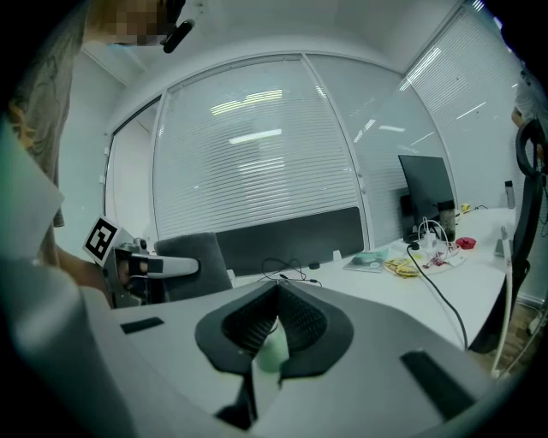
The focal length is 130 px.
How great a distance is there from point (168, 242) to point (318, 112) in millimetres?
956

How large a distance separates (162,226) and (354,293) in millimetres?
1044

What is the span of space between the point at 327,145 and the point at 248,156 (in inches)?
17.69

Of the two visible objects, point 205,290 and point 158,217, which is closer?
point 205,290

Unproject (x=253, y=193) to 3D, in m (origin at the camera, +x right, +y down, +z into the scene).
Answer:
(-0.120, -0.130, 0.666)

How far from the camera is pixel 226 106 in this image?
0.667 m

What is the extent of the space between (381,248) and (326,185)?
1.498ft

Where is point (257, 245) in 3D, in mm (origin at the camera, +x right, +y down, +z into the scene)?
(-89, 128, 610)

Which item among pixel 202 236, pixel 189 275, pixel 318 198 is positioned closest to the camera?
pixel 189 275

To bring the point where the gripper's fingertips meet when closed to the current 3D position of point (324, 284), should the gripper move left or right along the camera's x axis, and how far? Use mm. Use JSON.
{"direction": "right", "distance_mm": 188}

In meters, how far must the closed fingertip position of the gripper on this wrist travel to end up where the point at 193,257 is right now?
0.142

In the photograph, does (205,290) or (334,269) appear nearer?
(205,290)

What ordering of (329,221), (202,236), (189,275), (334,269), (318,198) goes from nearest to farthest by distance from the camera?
(189,275) → (202,236) → (334,269) → (329,221) → (318,198)

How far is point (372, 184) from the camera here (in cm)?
62.7

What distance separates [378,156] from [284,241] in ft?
2.517

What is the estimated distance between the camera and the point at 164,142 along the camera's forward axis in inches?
26.59

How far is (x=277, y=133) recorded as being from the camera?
662 mm

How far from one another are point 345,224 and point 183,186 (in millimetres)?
927

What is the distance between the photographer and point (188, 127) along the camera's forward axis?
0.672 meters

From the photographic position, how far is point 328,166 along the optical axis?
0.654 meters

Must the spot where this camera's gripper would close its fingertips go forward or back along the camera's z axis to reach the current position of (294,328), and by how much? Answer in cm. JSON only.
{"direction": "back", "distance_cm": 2.7}

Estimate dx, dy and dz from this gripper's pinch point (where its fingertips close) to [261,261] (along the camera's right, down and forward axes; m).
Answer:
(-0.063, 0.157, 0.505)

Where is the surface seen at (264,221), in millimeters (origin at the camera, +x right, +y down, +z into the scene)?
(-61, 14, 666)

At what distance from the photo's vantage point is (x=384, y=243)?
0.618m

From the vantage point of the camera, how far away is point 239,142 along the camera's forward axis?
0.666 metres

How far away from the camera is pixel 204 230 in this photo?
667 mm

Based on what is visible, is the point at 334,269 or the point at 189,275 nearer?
the point at 189,275
